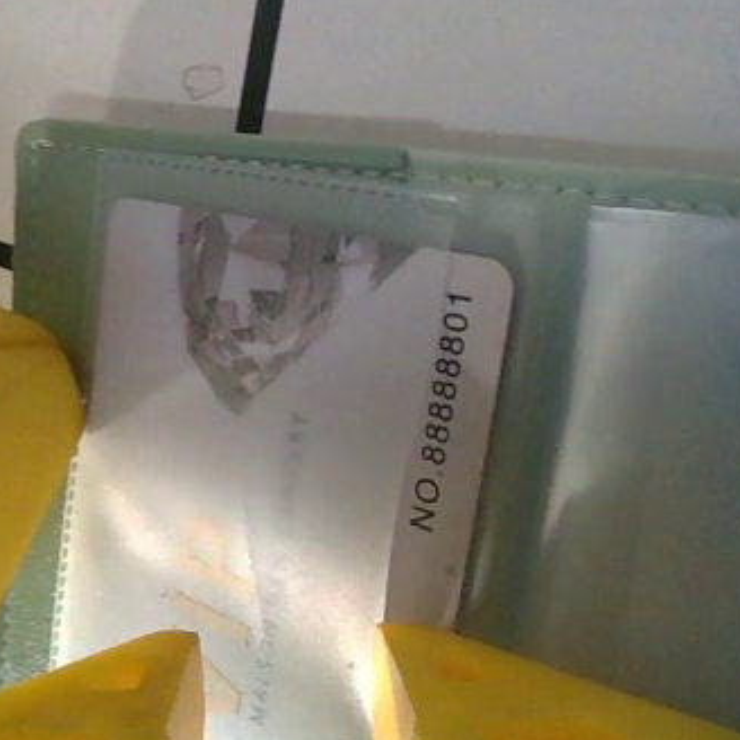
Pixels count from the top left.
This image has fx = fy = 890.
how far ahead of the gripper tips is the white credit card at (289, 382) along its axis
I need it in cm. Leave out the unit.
2
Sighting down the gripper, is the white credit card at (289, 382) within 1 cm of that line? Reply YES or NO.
NO.
